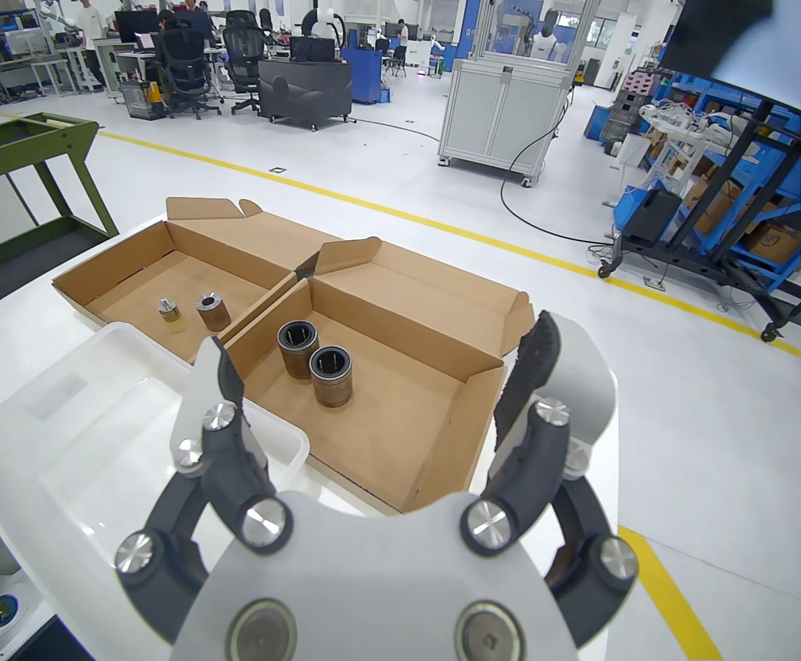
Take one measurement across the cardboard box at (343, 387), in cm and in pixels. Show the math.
True span ≈ 33.3 cm
Edge pixels: (235, 336), (479, 452)
Apparent span = sqrt((479 - 235)^2 + (452 - 336)^2) = 270 px
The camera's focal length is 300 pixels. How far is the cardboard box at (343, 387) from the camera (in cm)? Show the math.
Distance = focal length * true span / apparent span = 300 * 33.3 / 270 = 37.0 cm
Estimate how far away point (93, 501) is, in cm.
30.5
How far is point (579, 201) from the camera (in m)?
2.581
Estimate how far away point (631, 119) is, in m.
4.062
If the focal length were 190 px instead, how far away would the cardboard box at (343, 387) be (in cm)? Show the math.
Distance = focal length * true span / apparent span = 190 * 33.3 / 270 = 23.4 cm
